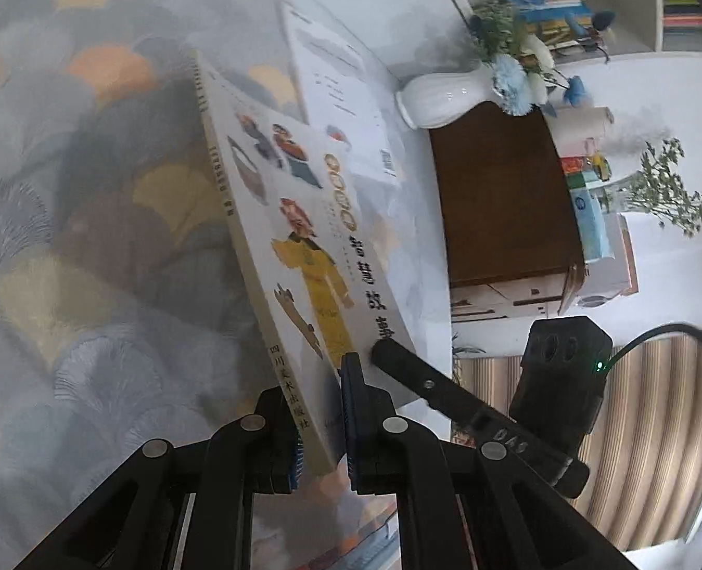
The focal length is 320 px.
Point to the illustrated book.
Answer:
(297, 224)

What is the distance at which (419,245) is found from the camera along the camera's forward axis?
42.6cm

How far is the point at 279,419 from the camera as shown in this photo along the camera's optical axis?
0.088 metres

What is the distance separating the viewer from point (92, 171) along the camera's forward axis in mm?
112

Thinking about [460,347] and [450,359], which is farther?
[460,347]

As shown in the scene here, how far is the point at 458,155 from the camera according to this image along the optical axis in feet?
1.803

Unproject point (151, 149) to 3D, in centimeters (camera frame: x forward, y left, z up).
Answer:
(14.0, 10.9, 7.5)

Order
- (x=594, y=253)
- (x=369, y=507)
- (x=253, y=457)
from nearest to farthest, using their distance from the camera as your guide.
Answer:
1. (x=253, y=457)
2. (x=369, y=507)
3. (x=594, y=253)

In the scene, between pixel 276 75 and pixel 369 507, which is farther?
pixel 369 507

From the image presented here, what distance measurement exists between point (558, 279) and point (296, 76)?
1.625 ft

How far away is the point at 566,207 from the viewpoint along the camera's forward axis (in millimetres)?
420

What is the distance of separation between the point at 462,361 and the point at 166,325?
1832mm

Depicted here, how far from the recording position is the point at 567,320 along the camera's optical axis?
0.186 meters

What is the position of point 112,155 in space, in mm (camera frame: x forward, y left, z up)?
(120, 122, 67)

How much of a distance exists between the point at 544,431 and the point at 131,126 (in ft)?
0.981

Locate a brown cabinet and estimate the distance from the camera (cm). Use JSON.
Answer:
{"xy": [505, 198], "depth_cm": 48.9}

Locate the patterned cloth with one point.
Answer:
(42, 245)

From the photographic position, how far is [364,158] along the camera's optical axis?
32.9 centimetres

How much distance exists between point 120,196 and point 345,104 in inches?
10.78

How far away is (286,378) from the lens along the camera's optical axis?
0.095 metres
